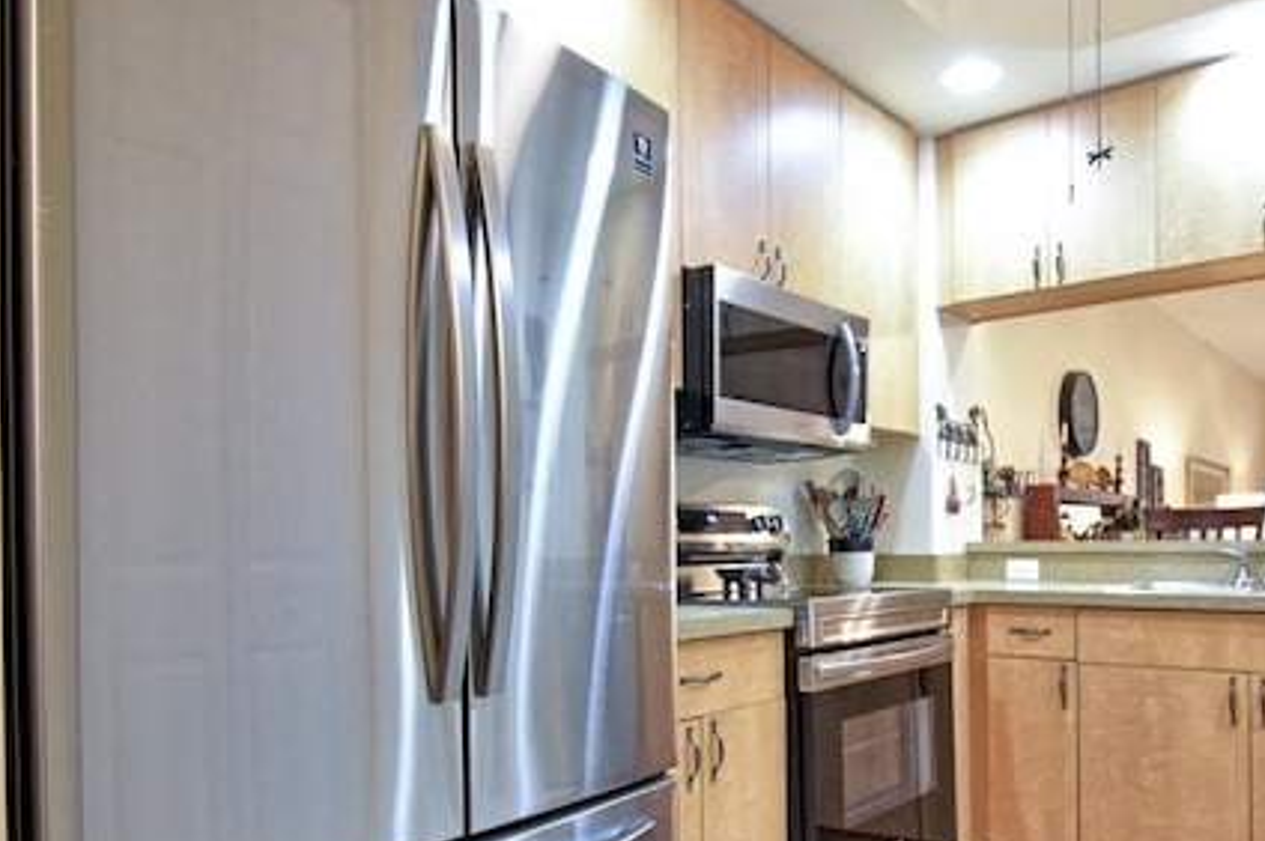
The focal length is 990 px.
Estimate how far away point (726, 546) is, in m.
2.727
